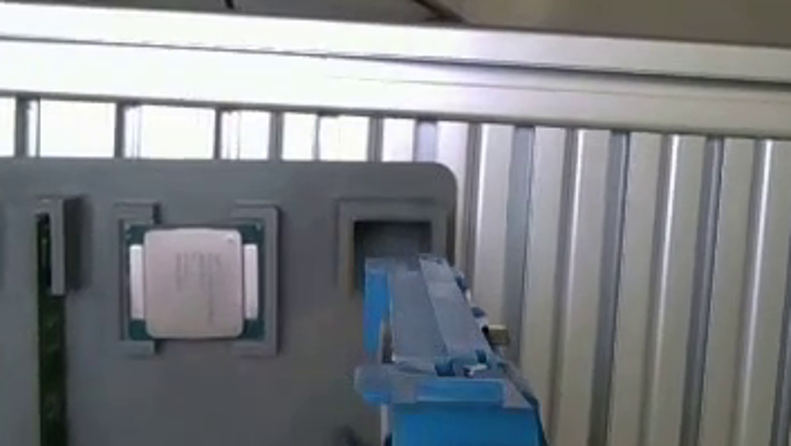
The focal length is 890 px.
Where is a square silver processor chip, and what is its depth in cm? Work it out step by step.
Location: (191, 276)
Edges: (131, 284), (256, 284)
Apparent span = 256 - 131 = 125 px
True span ≈ 4.8 cm
Depth = focal length × true span / apparent span = 890 × 4.8 / 125 = 34.2 cm
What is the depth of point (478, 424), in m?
0.122
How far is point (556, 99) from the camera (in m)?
0.371
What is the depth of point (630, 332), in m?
0.376
